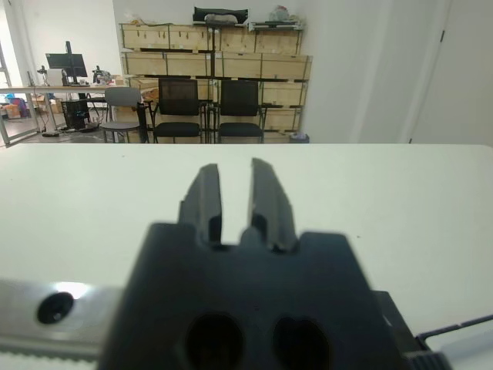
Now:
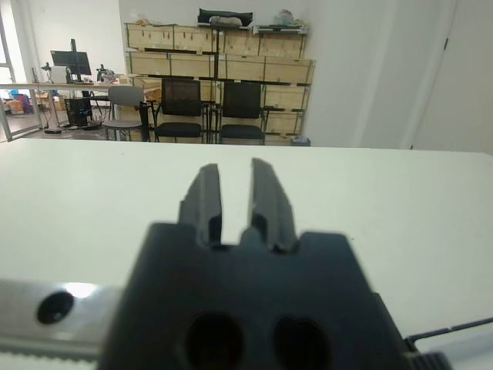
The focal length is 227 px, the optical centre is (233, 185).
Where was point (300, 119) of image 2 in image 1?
[298, 115]
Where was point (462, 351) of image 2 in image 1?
[472, 346]
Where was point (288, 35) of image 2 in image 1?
[284, 31]
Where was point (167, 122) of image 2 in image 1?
[165, 122]
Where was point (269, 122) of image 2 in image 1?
[267, 120]
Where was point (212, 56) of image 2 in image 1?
[208, 55]
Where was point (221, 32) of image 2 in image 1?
[217, 30]
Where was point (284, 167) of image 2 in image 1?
[285, 165]
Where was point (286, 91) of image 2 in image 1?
[283, 87]
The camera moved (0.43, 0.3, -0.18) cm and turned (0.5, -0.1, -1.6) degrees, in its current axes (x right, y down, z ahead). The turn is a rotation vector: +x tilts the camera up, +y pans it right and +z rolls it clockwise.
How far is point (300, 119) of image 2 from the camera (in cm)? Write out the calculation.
In image 1: (298, 115)
Lens distortion: small
Corrected for the turn = (298, 115) rotated by (-0.5, 0.1, 1.6) degrees = (300, 119)
Parallax in x = 300 - 300 = 0 px, too small to triangulate
Estimated depth ~ 299.7 cm
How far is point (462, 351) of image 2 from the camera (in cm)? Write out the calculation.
In image 1: (472, 346)
Lens distortion: too large to triangulate
Estimated depth ~ 15.0 cm
